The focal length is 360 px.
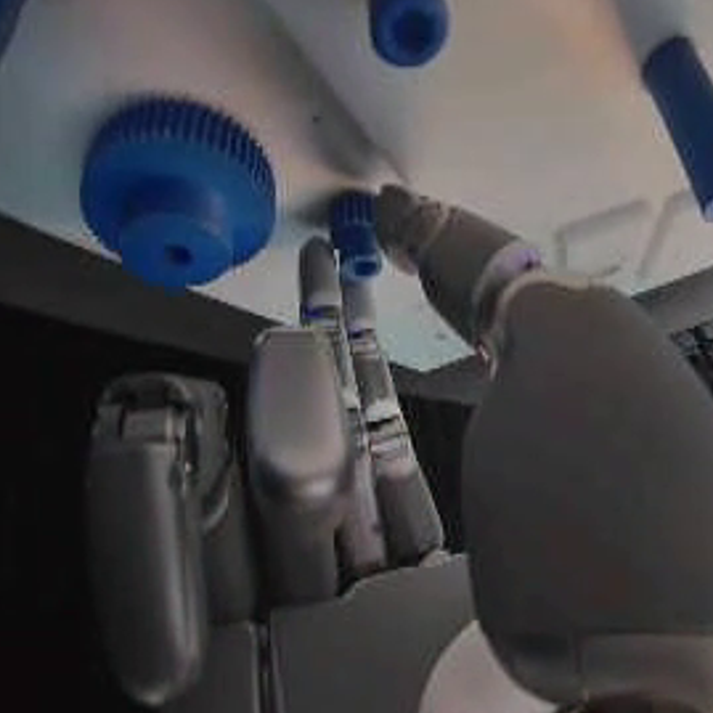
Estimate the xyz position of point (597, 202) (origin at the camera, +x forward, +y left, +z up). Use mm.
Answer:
(135, -110, 60)

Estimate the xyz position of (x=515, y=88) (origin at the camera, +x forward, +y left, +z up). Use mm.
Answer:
(77, -38, 57)

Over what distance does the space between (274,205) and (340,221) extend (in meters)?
0.024

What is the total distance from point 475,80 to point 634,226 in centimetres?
13.1

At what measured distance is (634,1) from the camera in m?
0.047

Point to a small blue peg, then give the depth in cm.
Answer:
(356, 226), 12.2 cm

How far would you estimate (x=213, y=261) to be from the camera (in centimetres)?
11.1

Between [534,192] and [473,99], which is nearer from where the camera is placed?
[473,99]

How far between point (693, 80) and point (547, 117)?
43 mm

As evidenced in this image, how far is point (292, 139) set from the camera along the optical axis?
0.100m

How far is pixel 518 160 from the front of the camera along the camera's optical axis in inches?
4.16

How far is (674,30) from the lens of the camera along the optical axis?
0.161 ft

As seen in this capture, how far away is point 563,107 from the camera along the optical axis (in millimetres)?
81

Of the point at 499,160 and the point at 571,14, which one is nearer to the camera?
the point at 571,14

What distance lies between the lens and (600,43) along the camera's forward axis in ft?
0.196

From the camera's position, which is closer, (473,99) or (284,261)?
(473,99)

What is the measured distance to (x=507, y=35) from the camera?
0.063m

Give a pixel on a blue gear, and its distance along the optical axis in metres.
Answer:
(178, 189), 0.090 metres

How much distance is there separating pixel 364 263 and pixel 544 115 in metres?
0.072
